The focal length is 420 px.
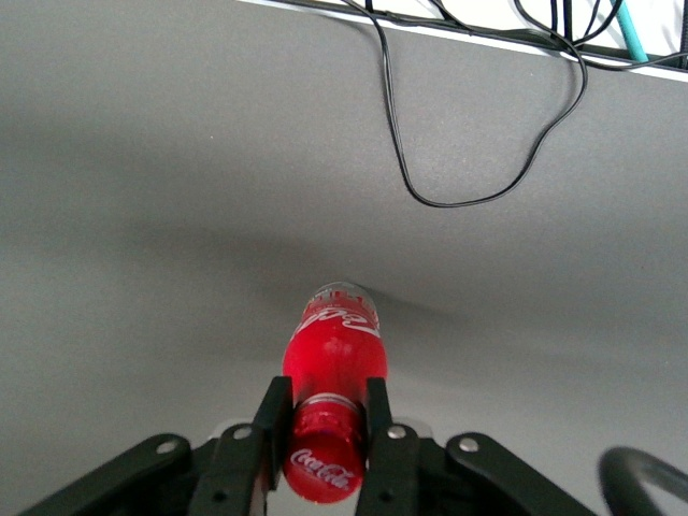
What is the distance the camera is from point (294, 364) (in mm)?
171

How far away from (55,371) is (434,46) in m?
0.36

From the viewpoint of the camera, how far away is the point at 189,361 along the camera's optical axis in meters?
0.31

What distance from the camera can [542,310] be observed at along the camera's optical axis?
12.16 inches

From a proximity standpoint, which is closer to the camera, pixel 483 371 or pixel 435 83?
pixel 435 83

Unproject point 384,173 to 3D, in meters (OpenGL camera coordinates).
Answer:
(0.025, 0.060, -0.295)

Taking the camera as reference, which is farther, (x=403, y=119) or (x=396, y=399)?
(x=396, y=399)

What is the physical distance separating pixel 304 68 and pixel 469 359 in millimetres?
242

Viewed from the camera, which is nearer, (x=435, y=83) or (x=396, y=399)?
(x=435, y=83)

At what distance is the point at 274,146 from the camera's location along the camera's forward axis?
0.955 ft

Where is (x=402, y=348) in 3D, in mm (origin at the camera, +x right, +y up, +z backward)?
(40, -67, -310)

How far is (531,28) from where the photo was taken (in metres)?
0.29

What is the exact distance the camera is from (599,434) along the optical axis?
0.32 m

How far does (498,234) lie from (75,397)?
0.34 metres

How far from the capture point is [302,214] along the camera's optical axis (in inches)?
11.69

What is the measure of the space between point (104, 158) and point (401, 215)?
0.21 m

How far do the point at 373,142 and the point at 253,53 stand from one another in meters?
0.10

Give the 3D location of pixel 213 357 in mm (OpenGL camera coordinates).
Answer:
(-101, -73, -307)

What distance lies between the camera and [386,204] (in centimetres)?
29.8

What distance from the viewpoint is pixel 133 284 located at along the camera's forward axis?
30.0cm
